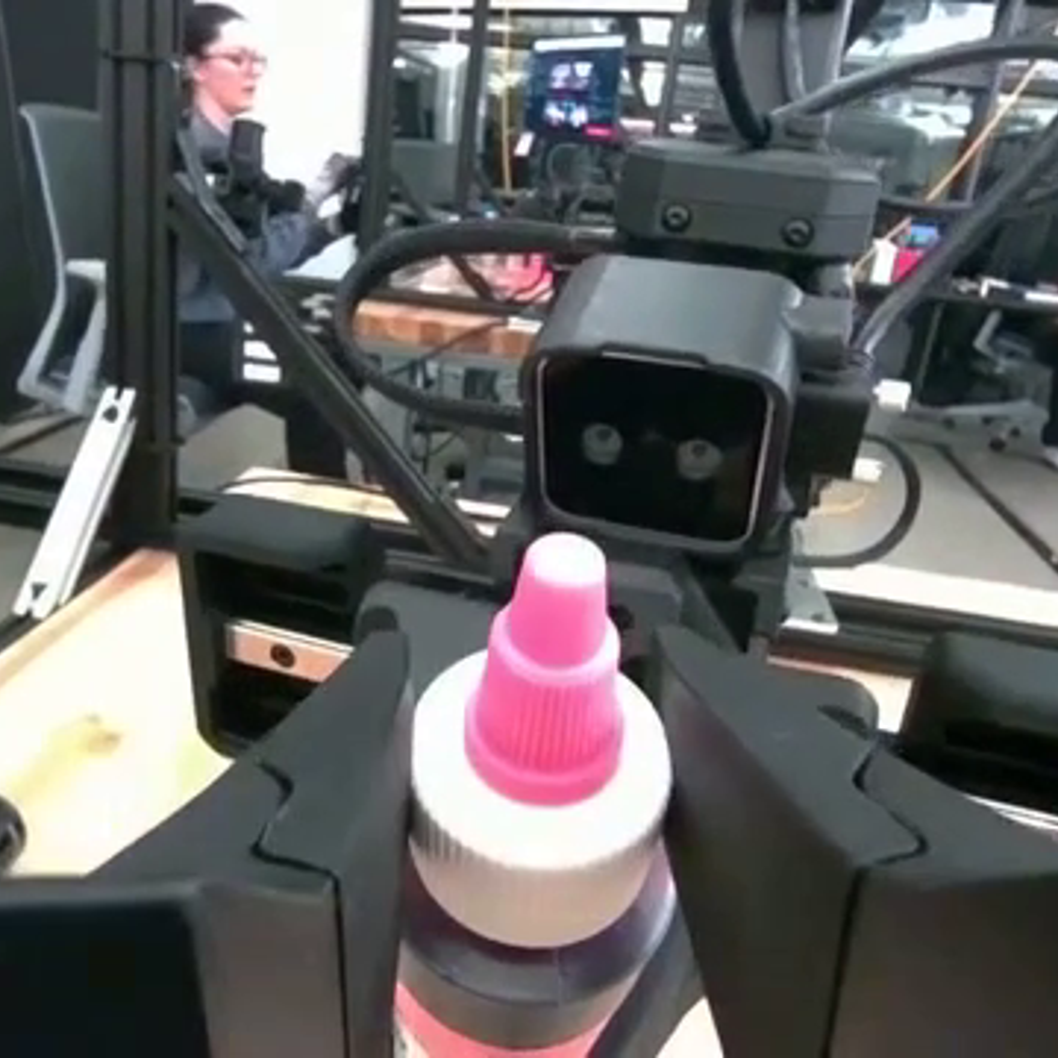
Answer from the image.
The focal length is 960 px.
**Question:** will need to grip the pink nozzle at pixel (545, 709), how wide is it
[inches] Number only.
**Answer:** 0.5

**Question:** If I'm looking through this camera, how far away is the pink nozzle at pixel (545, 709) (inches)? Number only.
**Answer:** 3.3

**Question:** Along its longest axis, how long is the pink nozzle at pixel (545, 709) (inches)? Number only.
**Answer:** 0.9

